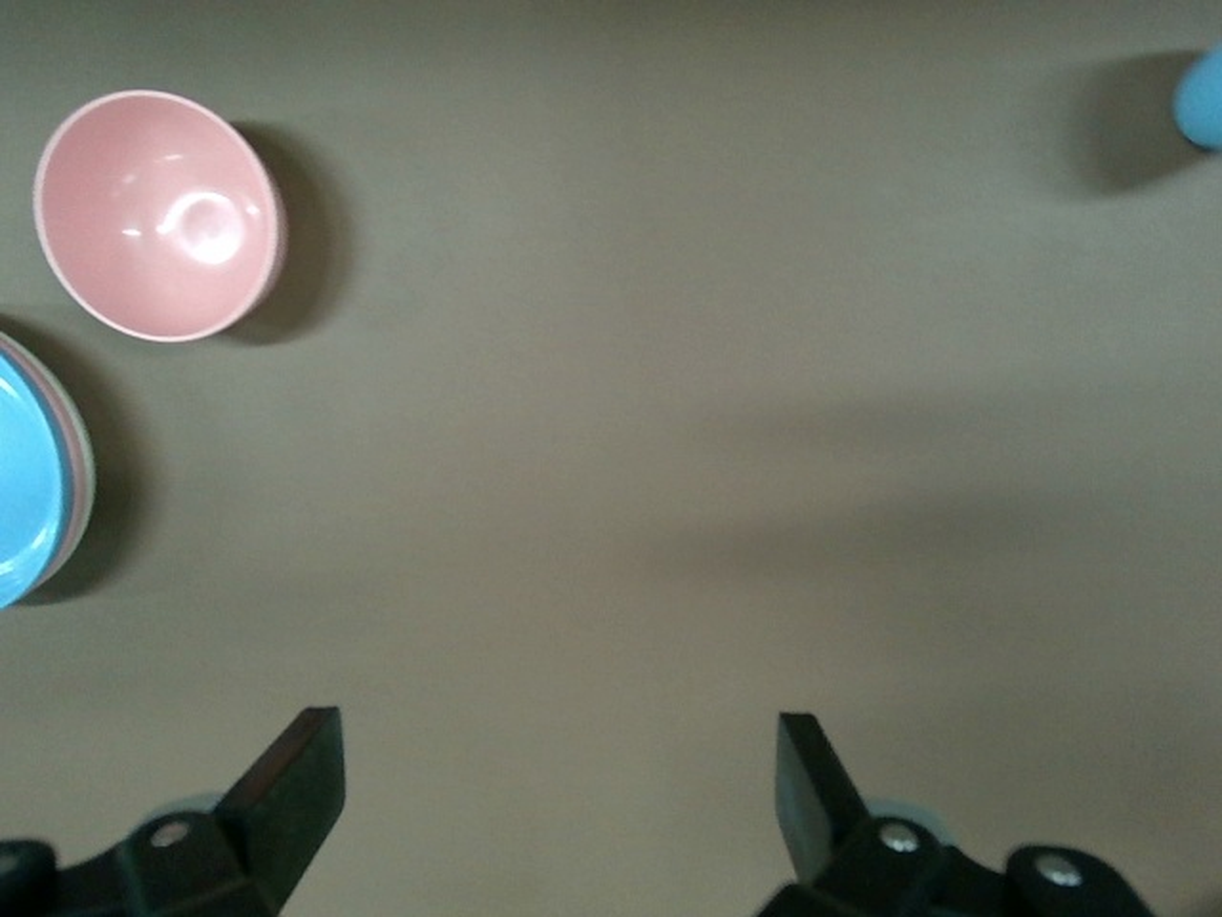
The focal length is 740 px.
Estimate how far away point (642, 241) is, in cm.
45.9
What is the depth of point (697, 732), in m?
0.525
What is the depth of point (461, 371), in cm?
47.5
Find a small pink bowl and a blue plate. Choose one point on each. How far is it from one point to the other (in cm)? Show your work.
Small pink bowl: at (159, 220), depth ≈ 44.9 cm
Blue plate: at (35, 472), depth ≈ 47.8 cm
Gap across the image ≈ 18.4 cm
Depth gap = 47.8 − 44.9 = 2.9 cm
Total distance = √(gap across the image² + depth gap²) = √(18.4² + 2.9²) = 18.6 cm
